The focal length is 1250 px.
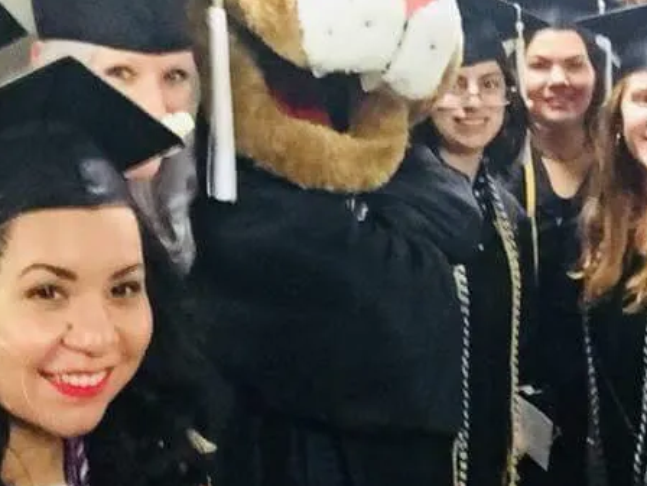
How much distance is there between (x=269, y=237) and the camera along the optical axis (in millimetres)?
1898

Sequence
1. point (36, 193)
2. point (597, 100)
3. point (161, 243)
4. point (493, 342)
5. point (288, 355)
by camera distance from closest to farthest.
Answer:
point (36, 193)
point (161, 243)
point (288, 355)
point (493, 342)
point (597, 100)

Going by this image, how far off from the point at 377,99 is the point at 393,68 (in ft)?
0.33

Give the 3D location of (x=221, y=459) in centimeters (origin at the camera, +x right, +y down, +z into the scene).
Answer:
(-16, 34, 203)

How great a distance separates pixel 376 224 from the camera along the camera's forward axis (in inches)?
78.4

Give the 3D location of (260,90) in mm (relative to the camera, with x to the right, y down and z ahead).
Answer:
(-96, -233, 1896)

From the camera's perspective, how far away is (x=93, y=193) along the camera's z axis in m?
1.40

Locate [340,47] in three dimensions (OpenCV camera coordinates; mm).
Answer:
(24, -287, 1811)

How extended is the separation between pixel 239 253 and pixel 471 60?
2.74 feet

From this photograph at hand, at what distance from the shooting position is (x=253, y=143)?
1.91m

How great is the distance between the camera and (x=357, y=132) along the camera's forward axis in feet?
6.59

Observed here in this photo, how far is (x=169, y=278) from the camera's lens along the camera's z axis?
163cm

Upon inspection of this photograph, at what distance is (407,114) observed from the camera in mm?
2078

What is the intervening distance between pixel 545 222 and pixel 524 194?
8cm

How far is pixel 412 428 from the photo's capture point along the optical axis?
2.07m

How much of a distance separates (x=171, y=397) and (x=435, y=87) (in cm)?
69

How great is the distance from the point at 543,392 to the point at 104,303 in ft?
4.91

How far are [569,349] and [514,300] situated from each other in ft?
0.82

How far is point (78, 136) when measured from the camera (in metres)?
1.42

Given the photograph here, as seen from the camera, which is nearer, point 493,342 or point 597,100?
point 493,342

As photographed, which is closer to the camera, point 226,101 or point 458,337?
point 226,101

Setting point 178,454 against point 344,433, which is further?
point 344,433

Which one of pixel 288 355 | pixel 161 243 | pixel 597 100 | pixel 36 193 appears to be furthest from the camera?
pixel 597 100
